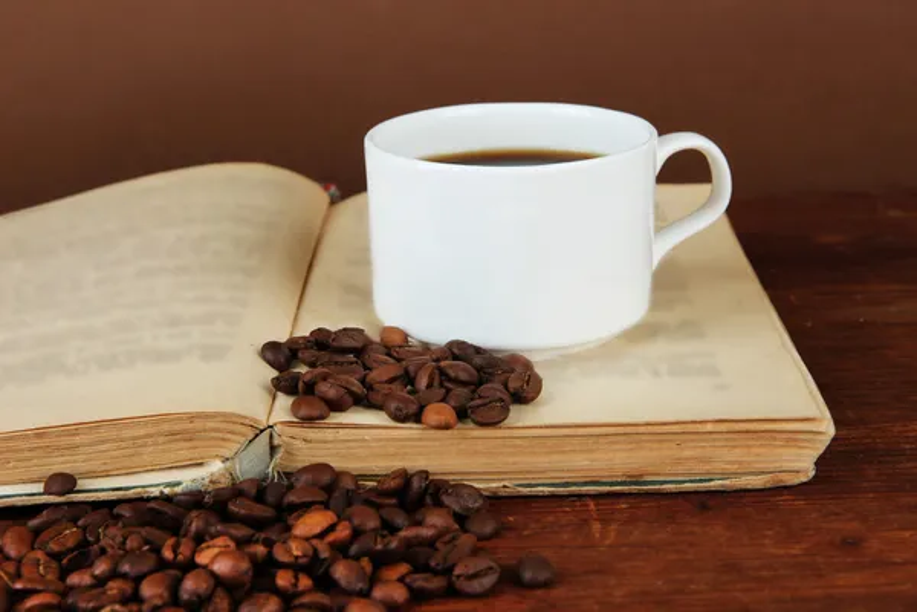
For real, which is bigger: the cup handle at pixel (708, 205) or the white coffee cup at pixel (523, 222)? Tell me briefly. The white coffee cup, at its longest.
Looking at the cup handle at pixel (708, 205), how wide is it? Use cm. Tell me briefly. It's about 2.2 centimetres across.
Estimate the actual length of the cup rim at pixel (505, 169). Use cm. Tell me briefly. That's around 8.0 centimetres.
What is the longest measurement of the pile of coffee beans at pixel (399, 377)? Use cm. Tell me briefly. I'd say 7.1 centimetres.
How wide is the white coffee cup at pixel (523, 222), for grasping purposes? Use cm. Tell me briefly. About 6.5 centimetres.
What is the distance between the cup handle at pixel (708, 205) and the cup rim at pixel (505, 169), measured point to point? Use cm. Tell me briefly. About 7.9 centimetres, straight-line.
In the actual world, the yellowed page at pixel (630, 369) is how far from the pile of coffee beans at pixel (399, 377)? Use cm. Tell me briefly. Somewhere around 6.0 centimetres.
